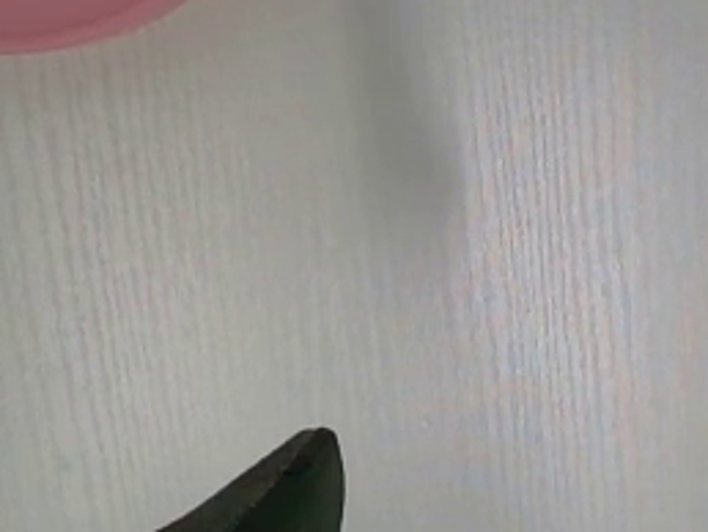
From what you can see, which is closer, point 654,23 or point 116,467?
point 654,23

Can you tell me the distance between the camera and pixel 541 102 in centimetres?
25.9

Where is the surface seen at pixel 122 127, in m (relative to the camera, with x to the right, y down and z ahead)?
(-0.052, -0.031, 0.260)

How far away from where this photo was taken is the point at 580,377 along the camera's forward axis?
277 mm

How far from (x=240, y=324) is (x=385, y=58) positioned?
7.4 cm

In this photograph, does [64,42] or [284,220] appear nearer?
[64,42]

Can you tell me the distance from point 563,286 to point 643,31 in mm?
66

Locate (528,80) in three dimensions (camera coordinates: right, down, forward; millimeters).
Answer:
(42, -45, 258)

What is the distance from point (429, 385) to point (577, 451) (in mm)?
45

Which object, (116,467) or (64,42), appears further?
(116,467)

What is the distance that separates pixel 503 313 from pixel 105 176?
0.100 meters

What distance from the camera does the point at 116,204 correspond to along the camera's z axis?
0.264 m

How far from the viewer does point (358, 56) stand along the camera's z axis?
0.256m

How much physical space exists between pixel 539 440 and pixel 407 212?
0.071 meters

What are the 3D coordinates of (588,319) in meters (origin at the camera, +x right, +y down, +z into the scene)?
(0.061, 0.014, 0.273)

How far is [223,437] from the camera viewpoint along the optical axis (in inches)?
11.00

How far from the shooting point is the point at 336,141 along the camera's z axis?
0.855 ft

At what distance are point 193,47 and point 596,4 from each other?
0.094 meters

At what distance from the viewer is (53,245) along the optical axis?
26.7 centimetres

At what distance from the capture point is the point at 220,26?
0.254 metres

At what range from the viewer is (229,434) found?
27.9 cm
